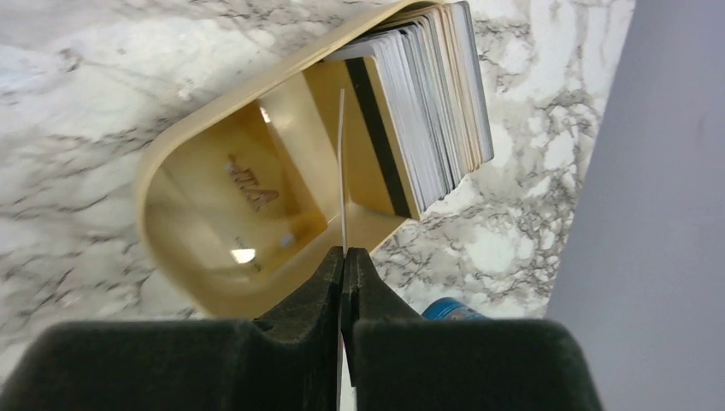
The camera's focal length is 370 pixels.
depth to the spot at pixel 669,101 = 15 inches
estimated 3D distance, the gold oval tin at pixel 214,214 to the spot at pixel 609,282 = 17 inches
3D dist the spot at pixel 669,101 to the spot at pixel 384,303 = 18 inches
